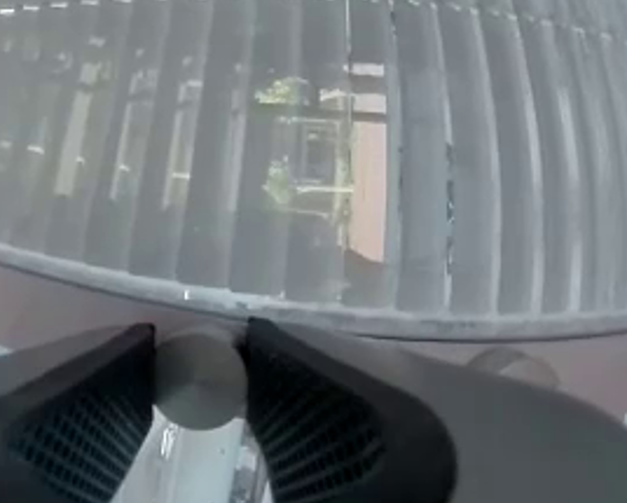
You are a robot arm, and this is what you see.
Input: Estimate the distance between the camera and the white slatted blinds located at <429, 101>. Write "can't see it" for anything that's not in the picture.
Output: 15.3 centimeters
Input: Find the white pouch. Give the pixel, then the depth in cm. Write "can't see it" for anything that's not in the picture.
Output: can't see it
